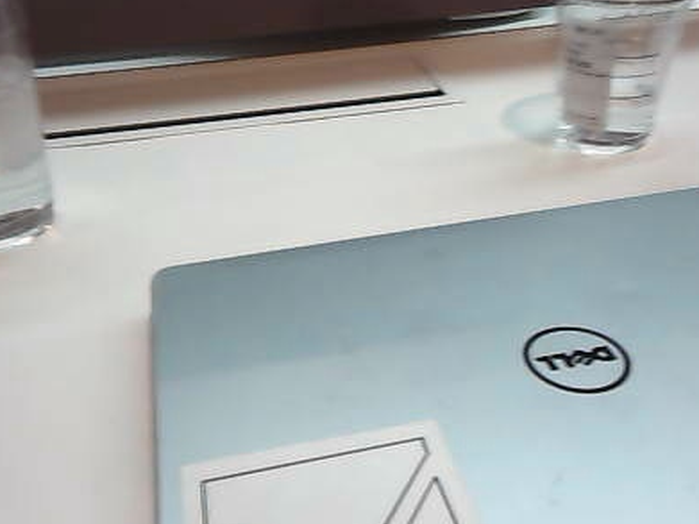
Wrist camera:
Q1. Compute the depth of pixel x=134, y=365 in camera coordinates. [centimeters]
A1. 35.9

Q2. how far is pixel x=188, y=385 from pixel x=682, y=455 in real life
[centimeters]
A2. 18.0

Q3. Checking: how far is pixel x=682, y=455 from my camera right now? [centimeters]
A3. 27.9

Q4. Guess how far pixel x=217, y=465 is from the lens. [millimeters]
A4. 280

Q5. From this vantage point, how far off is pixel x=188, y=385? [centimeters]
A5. 31.7

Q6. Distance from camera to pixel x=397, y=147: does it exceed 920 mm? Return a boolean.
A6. false

